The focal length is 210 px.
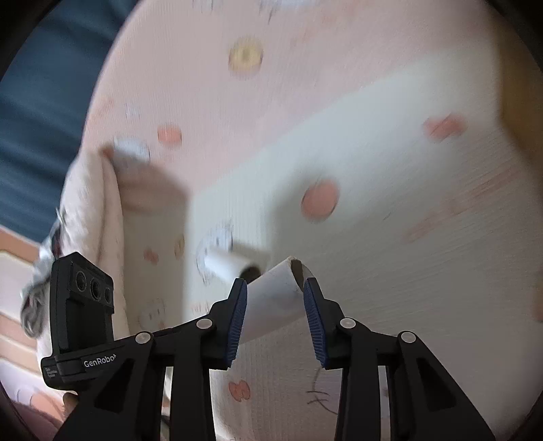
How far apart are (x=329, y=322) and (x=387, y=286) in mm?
150

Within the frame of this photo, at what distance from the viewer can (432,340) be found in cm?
13.6

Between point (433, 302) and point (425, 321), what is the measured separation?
0.020 meters

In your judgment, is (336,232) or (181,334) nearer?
(181,334)

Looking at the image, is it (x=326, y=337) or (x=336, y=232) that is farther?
(x=336, y=232)

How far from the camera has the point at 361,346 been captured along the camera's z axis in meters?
0.061

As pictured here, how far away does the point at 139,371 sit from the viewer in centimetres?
4.5

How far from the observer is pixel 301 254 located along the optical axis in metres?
0.268

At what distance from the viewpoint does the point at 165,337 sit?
0.069m

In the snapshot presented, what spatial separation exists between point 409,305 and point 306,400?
0.172 meters

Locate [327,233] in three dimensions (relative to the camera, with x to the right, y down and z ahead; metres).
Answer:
(0.070, 0.007, 0.253)

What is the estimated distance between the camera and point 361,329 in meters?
0.070

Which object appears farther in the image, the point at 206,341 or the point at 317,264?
the point at 317,264

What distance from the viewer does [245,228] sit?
35.6 centimetres

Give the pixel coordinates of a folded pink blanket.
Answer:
[92, 210]

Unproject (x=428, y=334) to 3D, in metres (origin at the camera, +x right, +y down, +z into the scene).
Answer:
(0.156, 0.106, 0.141)

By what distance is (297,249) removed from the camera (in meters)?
0.275
